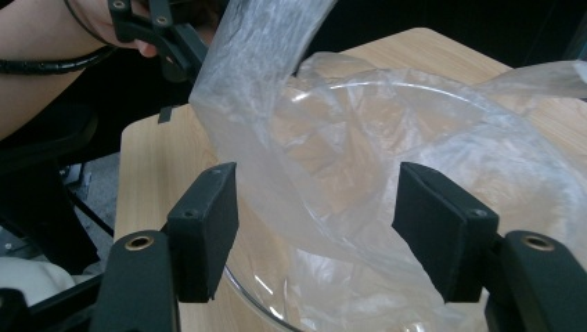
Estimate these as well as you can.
Relative to the camera, pixel 193,296 sits at a depth of 7.3 centimeters.
As for pixel 425,190 and pixel 511,248, the farther away is pixel 425,190.
The depth of pixel 490,309 is 6.8 centimeters.
Pixel 511,248 and pixel 490,309 sit about 1.6 centimeters from each other.
